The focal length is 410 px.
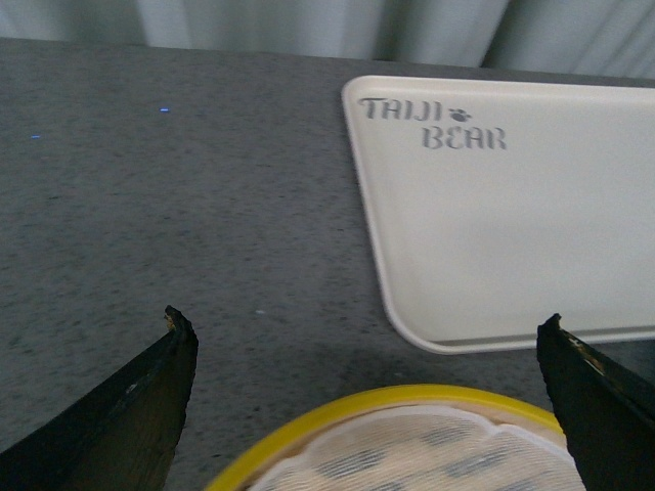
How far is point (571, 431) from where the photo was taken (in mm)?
88

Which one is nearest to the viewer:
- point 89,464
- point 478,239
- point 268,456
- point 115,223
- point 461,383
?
point 89,464

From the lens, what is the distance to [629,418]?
73 mm

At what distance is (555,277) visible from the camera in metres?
0.279

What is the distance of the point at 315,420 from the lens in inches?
5.79

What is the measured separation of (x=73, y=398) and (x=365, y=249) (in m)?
0.186

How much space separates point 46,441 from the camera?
0.204 ft

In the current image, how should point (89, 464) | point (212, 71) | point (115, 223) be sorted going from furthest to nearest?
point (212, 71), point (115, 223), point (89, 464)

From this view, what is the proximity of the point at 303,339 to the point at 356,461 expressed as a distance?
7.9 centimetres

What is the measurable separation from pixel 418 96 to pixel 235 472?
1.180 ft

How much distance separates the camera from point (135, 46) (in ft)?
1.327

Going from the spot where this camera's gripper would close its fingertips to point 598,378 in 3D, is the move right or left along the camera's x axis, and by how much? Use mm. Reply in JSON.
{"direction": "right", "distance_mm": 44}

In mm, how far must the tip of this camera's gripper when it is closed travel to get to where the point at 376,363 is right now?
134

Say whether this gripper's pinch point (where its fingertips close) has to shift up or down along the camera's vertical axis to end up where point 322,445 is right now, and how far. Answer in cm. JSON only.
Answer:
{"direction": "down", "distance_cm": 5.5}

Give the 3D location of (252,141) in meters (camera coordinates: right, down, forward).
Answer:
(-0.061, -0.089, 0.331)

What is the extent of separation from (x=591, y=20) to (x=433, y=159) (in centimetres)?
23.5

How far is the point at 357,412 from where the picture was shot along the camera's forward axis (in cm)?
15.3

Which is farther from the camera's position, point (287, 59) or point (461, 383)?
point (287, 59)

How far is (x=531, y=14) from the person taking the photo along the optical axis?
41.2 centimetres

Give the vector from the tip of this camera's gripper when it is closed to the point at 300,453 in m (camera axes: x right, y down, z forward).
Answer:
(-0.019, 0.054, 0.050)

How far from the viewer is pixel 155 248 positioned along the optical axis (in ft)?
0.860

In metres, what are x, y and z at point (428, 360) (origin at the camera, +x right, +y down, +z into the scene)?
(0.058, 0.062, 0.232)

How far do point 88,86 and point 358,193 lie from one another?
263mm

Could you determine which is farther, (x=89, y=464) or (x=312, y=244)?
(x=312, y=244)

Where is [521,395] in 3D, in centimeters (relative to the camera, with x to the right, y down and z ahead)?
(10.8, 8.0, 22.5)

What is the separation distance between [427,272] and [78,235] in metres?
0.228

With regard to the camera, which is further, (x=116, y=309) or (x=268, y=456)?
(x=116, y=309)
